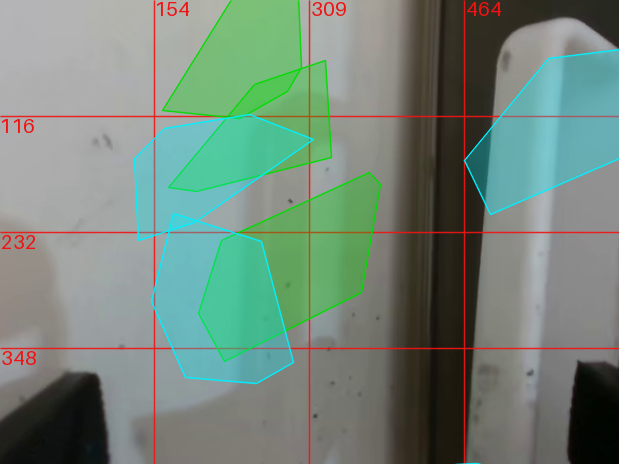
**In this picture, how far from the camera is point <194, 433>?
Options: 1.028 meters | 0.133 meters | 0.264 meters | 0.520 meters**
0.133 meters

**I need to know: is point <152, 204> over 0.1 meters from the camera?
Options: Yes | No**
Yes

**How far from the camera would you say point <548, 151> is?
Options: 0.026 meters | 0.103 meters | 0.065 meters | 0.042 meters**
0.103 meters

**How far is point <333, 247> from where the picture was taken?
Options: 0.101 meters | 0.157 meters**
0.157 meters

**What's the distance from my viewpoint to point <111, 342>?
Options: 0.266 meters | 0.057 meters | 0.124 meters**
0.124 meters

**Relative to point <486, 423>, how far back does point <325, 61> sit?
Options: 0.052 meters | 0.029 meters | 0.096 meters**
0.052 meters

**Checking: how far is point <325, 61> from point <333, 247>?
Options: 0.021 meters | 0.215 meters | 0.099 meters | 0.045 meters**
0.045 meters

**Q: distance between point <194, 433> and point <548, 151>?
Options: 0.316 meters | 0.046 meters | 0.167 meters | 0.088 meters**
0.088 meters

